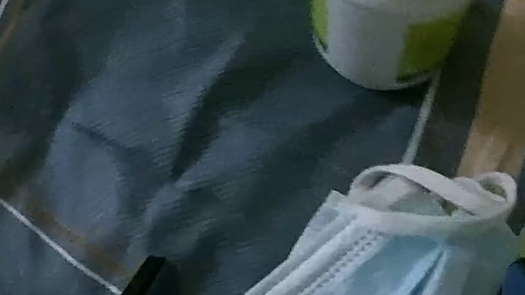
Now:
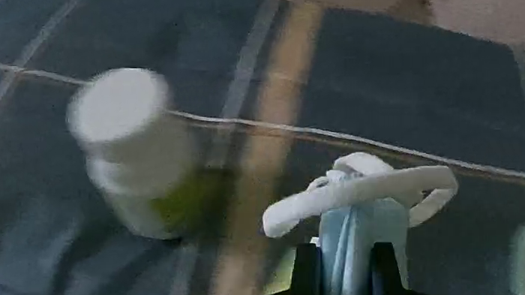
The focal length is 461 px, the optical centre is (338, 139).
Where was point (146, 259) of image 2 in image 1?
[351, 116]
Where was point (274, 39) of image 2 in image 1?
out of view
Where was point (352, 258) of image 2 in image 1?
moved
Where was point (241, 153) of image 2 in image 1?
out of view
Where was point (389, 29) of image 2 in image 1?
out of view
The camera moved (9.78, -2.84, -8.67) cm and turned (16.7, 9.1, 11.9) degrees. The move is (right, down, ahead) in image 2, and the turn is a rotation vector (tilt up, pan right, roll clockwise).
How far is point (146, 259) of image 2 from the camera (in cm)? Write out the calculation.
Same point in image 1: (351, 116)
Lens distortion: too large to triangulate
Depth: about 25.9 cm
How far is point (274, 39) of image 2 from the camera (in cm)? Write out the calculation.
Same point in image 1: out of view, so can't triangulate
Depth: about 37.9 cm
